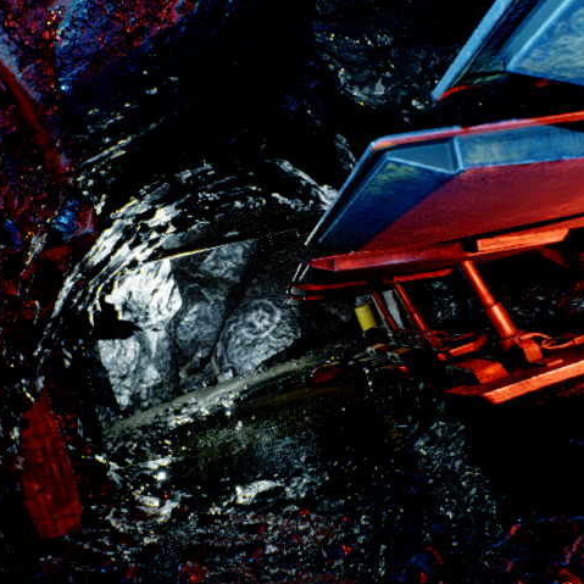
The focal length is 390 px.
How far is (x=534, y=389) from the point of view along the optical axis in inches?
181

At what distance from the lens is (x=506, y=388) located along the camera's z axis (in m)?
4.58

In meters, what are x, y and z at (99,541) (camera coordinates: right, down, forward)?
(-2.16, 2.81, 4.07)

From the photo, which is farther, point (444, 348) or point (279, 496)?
point (444, 348)

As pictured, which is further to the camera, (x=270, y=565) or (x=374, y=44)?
(x=270, y=565)

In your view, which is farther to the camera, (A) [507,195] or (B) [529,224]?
(B) [529,224]

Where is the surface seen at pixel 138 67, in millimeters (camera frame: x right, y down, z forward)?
(-659, -950, 1653)

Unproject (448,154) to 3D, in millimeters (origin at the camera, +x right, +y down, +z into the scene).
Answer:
(679, -602, 1827)

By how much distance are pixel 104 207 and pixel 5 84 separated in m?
2.12

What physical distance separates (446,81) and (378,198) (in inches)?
51.6

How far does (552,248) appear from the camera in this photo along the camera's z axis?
22.2 feet

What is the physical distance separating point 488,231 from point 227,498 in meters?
4.14

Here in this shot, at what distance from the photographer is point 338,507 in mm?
3591

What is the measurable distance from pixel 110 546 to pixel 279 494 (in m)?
1.93

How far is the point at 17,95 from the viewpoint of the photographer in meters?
1.36

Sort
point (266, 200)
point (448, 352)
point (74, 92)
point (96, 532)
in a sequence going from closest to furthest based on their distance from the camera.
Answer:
1. point (74, 92)
2. point (96, 532)
3. point (266, 200)
4. point (448, 352)

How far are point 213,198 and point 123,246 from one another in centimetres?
118

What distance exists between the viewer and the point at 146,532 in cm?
422

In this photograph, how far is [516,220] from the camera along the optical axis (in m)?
2.95

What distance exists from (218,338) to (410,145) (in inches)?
613

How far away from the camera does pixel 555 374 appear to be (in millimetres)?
4622

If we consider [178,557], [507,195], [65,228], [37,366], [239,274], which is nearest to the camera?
[65,228]

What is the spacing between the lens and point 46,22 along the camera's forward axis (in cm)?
134
